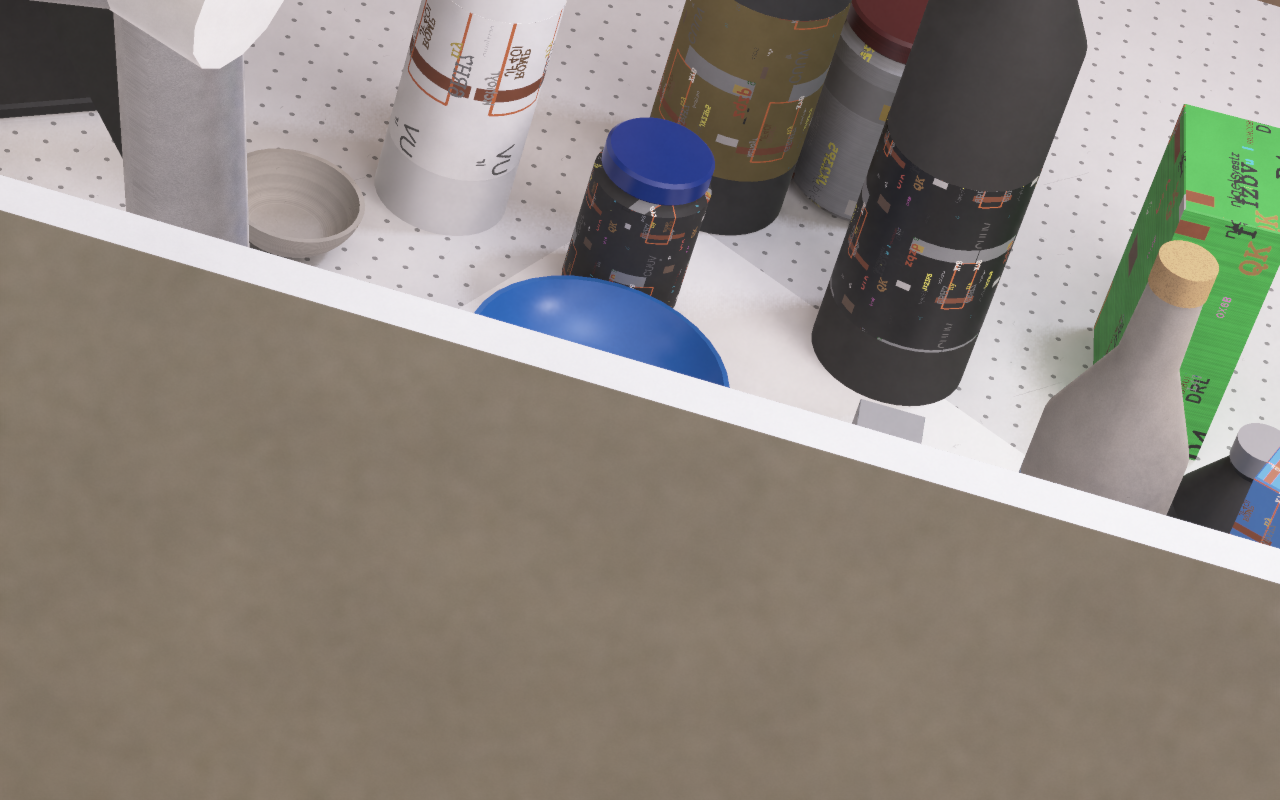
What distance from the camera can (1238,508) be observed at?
7.789 ft

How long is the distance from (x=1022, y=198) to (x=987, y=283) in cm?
5.9

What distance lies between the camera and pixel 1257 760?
5.941ft

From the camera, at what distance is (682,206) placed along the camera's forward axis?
99.47 inches

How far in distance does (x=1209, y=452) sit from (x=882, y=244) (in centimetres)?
23.9

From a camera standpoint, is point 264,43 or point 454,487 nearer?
point 454,487

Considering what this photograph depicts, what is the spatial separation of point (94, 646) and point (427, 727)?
0.137 m

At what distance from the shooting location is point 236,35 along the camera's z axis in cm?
203.9

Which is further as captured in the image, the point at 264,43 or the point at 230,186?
the point at 264,43

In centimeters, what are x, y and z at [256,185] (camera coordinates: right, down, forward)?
(-21.1, -11.8, 257.2)

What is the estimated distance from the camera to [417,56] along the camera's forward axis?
254.5cm

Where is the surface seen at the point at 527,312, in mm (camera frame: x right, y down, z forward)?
(-61, -47, 2534)

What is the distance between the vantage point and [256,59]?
8.782 feet

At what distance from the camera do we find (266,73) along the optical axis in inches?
105.08

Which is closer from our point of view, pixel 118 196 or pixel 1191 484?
pixel 1191 484

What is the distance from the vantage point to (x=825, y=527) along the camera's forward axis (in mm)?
1771

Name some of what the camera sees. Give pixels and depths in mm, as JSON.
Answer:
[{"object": "bowl", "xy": [300, 203], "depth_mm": 2579}, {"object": "jar", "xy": [643, 208], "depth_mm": 2520}]

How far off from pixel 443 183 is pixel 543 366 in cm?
84.0
